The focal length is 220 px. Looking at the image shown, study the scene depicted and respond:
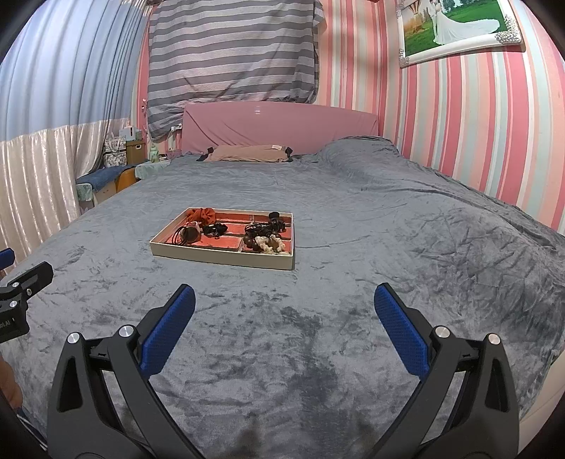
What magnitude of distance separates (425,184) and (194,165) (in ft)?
4.707

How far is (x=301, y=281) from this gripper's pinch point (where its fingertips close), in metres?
0.294

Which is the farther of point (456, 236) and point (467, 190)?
point (467, 190)

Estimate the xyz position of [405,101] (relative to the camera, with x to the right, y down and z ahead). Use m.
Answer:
(1.069, -1.071, 1.461)

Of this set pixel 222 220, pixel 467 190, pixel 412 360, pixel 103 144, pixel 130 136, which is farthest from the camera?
pixel 130 136

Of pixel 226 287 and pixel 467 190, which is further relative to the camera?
pixel 467 190

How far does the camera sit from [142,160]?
1.983 metres

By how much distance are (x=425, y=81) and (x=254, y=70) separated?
152.9 centimetres

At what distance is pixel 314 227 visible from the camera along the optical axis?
63.7 centimetres

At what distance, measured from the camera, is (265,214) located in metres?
0.648

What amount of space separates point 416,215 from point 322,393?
23.49 inches

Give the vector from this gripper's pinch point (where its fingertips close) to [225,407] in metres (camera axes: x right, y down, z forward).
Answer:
(-0.067, 0.171, 0.047)

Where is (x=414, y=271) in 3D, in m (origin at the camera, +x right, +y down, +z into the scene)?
(0.298, 0.106, 0.424)

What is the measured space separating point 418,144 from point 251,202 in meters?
1.416

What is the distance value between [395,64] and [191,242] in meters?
2.256

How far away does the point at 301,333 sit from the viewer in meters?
0.298

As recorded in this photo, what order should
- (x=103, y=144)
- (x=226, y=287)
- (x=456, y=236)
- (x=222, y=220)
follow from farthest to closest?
(x=103, y=144) → (x=222, y=220) → (x=456, y=236) → (x=226, y=287)

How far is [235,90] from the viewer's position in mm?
1812

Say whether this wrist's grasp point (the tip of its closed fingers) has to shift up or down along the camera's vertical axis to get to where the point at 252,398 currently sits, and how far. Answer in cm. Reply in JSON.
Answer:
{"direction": "down", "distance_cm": 16.8}

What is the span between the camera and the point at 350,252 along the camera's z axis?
0.512 metres

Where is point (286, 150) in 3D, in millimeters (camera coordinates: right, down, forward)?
(32, -700, 1974)

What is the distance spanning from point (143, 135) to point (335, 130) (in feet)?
6.822

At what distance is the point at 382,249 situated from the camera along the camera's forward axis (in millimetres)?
511

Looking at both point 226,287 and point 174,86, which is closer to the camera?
point 226,287

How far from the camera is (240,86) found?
178.9 cm

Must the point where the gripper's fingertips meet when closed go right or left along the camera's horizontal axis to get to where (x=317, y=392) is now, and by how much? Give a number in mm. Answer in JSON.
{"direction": "right", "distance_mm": 41}

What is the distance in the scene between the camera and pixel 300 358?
0.842ft
